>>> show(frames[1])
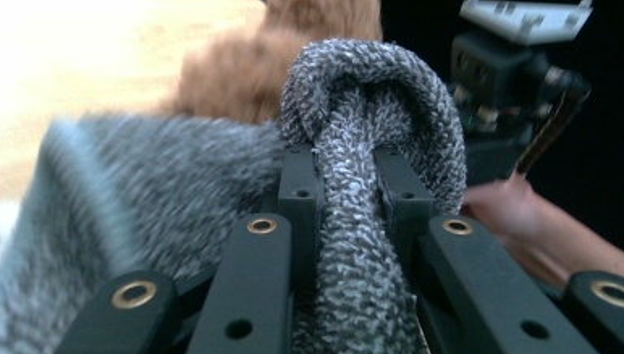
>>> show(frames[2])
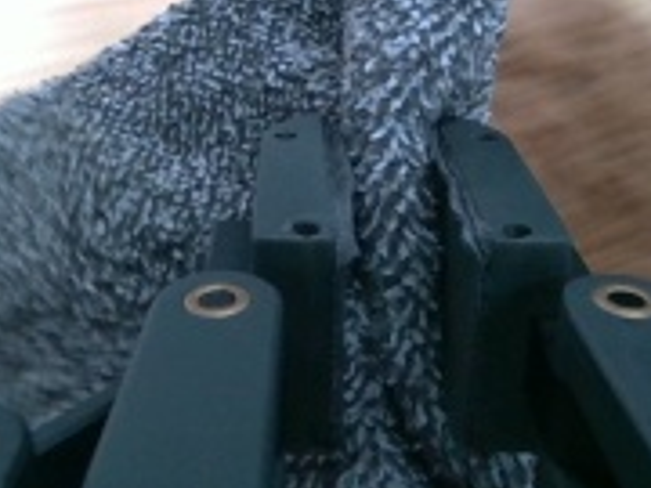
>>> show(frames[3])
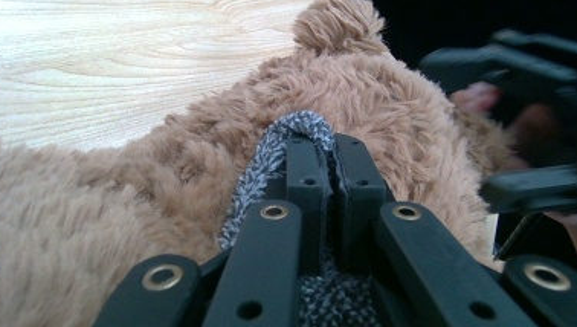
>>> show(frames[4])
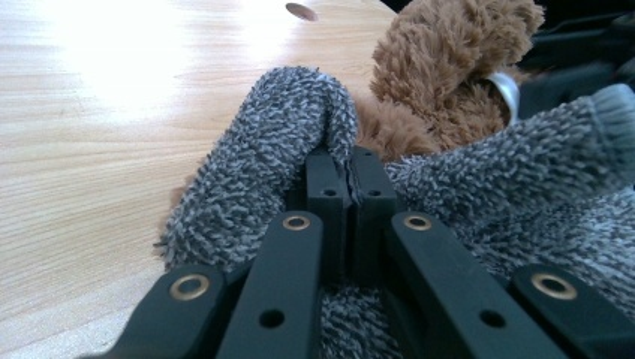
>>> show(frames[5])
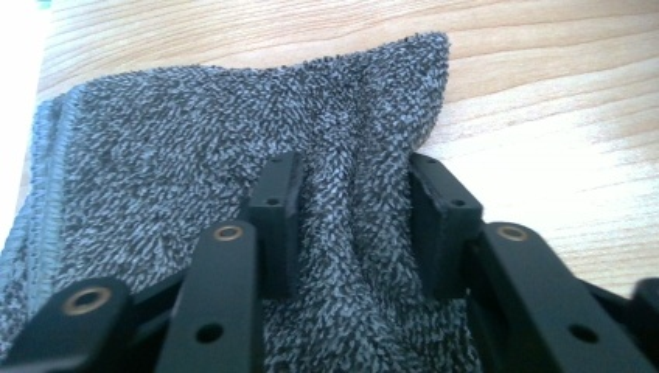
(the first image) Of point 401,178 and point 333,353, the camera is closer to point 333,353.
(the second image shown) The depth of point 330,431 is 88 mm.
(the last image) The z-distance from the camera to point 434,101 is 101 mm.
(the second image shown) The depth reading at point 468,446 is 89 mm.
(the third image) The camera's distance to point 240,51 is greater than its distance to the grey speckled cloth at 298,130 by 167 mm.
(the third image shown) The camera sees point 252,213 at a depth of 78 mm.
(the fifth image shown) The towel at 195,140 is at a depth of 108 mm.
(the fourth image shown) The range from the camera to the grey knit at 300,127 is 111 mm.
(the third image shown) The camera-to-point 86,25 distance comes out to 211 mm.
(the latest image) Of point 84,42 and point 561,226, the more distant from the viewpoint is point 84,42.
